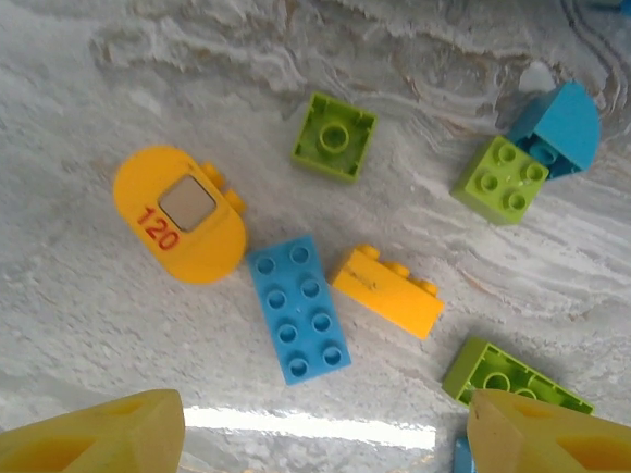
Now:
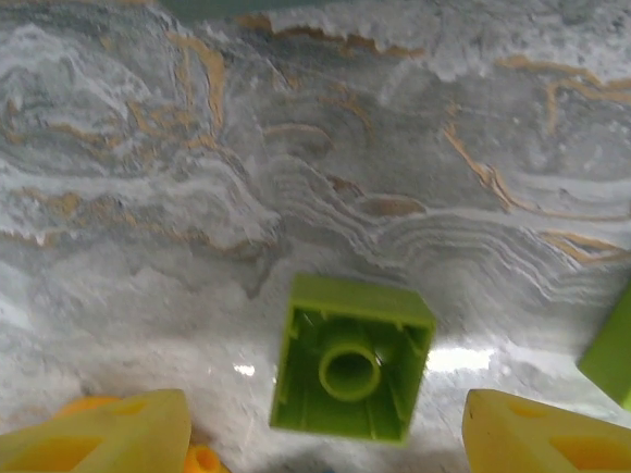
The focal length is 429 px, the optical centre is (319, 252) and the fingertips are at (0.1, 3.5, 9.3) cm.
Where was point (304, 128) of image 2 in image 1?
[327, 43]
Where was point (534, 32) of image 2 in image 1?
[434, 23]
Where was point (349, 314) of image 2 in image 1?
[339, 105]
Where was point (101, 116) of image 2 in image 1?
[232, 17]
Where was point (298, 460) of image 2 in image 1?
[290, 226]
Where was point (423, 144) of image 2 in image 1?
[381, 61]
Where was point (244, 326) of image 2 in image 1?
[277, 135]
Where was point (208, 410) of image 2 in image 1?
[245, 182]
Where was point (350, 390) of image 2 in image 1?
[333, 146]
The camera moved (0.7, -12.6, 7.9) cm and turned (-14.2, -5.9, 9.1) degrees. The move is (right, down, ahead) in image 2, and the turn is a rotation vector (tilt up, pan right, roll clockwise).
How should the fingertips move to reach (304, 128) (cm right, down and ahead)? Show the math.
Match in image 1: (327, 43)
Lens distortion: small
Without the rotation = (327, 43) rotated by (14.2, 5.9, -9.1) degrees = (328, -113)
Parallax in y = -113 − 128 = -241 px
Pixels from centre = -113 − 252 = -365 px
Depth = (focal length × move down − pixels from centre × move ahead) / parallax = (429 × (-12.6) − (-365) × 7.9) / (-241) = (-5405.4 − (-2883.5)) / (-241) = -2521.9 / (-241) = 10.5 cm
Right of the camera = (x − centre x) × depth / focal length = (304 − 319) × 10.5 / 429 = -0.4 cm
Down from the camera = (y − centre y) × depth / focal length = (128 − 252) × 10.5 / 429 = -3.0 cm
From the fingertips = (right, down, depth) − fingertips = (-0.4, -3.0, 10.5) − (0.1, 3.5, 9.3) = (-0.5, -6.5, 1.2) cm
Between the fingers? no
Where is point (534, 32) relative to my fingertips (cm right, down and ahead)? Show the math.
Match in image 1: (434, 23)
Lens distortion: small
Without the rotation = (434, 23) rotated by (14.2, 5.9, -9.1) degrees = (455, -174)
Parallax in y = -174 − 32 = -206 px
Pixels from centre = -174 − 252 = -426 px
Depth = (focal length × move down − pixels from centre × move ahead) / parallax = (429 × (-12.6) − (-426) × 7.9) / (-206) = (-5405.4 − (-3365.4)) / (-206) = -2040 / (-206) = 9.9 cm
Right of the camera = (x − centre x) × depth / focal length = (534 − 319) × 9.9 / 429 = 5.0 cm
Down from the camera = (y − centre y) × depth / focal length = (32 − 252) × 9.9 / 429 = -5.1 cm
From the fingertips = (right, down, depth) − fingertips = (5.0, -5.1, 9.9) − (0.1, 3.5, 9.3) = (4.9, -8.6, 0.6) cm
Between the fingers? no
